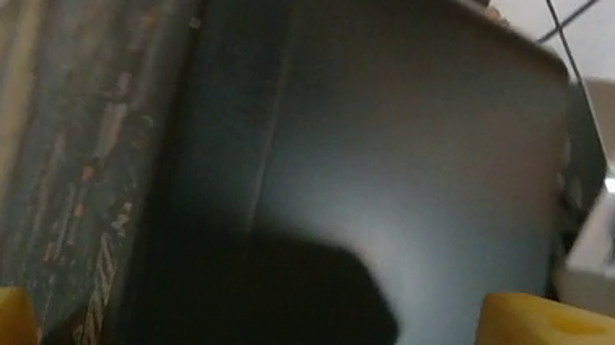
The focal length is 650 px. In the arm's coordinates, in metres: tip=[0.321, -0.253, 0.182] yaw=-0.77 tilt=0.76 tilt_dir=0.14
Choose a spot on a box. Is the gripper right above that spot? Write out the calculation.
Box: pixel (267, 103)
Spot straight below the gripper: (257, 322)
Error right in the picture ~ -0.002 m
Error up in the picture ~ 0.031 m
Picture right, in the arm's axes = (cos(yaw), sin(yaw)) = (cos(-0.77), sin(-0.77)) = (0.718, -0.696)
Picture up, in the arm's axes = (-sin(yaw), cos(yaw)) = (0.696, 0.718)
Move = error right * picture right + error up * picture up = -0.002 * (0.718, -0.696) + 0.031 * (0.696, 0.718) = (0.020, 0.024) m
New position = tip + move = (0.321, -0.253) + (0.020, 0.024) = (0.341, -0.229) m
Length of the move = sqrt(0.020**2 + 0.024**2) = 0.031 m
Lined up (within 0.02 m)? 0.031 >= 0.02, so no
